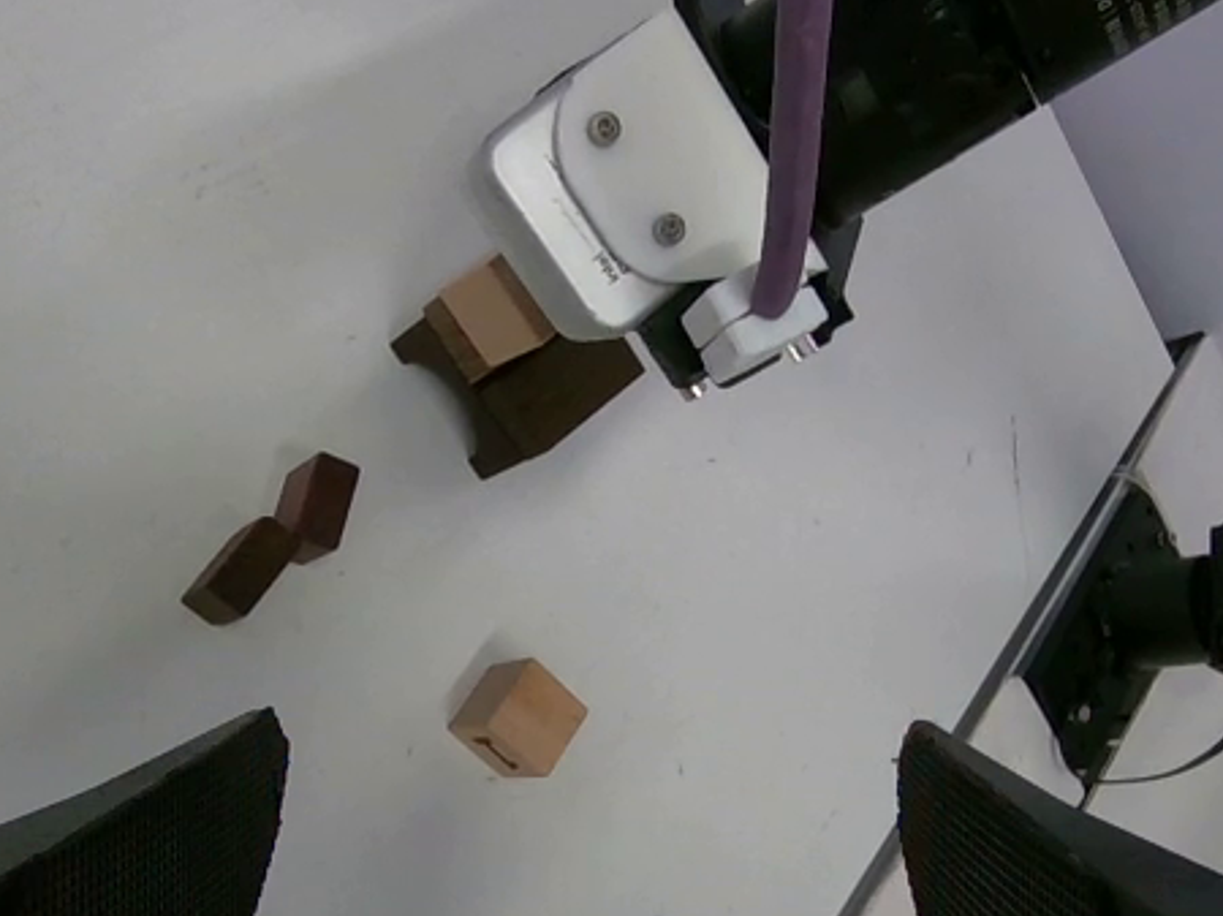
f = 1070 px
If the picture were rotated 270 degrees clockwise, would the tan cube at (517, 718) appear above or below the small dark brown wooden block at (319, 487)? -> above
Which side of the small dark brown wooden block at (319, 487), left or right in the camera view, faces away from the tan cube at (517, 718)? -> left
